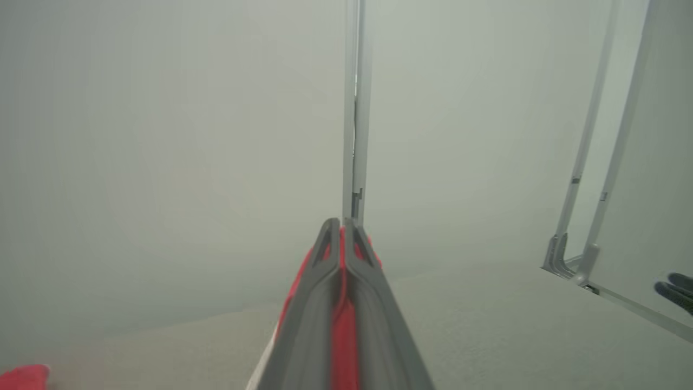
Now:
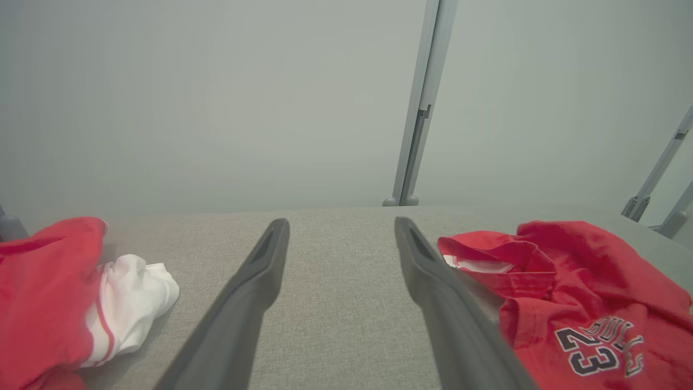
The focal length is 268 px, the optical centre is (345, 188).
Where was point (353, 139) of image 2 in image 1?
[296, 226]
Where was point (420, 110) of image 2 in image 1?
[354, 193]
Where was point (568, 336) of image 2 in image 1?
out of view
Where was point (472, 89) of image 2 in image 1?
[395, 170]
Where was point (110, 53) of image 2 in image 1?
[48, 179]
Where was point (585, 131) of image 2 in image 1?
[497, 189]
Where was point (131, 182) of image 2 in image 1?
[67, 301]
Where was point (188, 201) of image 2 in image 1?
[129, 312]
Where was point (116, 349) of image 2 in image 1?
out of view
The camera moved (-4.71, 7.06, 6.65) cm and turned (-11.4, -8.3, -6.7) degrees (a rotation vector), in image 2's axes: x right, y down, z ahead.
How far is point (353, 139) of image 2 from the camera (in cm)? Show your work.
In image 1: (296, 226)
Lens distortion: small
Corrected for the turn = (296, 226) rotated by (11.4, 8.3, 6.7) degrees = (335, 169)
Parallax in y = 169 − 139 = 30 px
Pixels from centre = 169 − 188 = -19 px
Depth = (focal length × move down − pixels from centre × move ahead) ÷ parallax = (268 × 7.06 − (-19) × 6.65) ÷ 30 = (1892.08 − (-126.35)) ÷ 30 = 2018.43 ÷ 30 = 67.3 cm
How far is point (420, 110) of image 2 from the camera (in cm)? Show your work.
In image 1: (354, 193)
Lens distortion: small
Corrected for the turn = (354, 193) rotated by (11.4, 8.3, 6.7) degrees = (396, 142)
Parallax in y = 142 − 110 = 32 px
Pixels from centre = 142 − 188 = -46 px
Depth = (focal length × move down − pixels from centre × move ahead) ÷ parallax = (268 × 7.06 − (-46) × 6.65) ÷ 32 = (1892.08 − (-305.9)) ÷ 32 = 2197.98 ÷ 32 = 68.7 cm
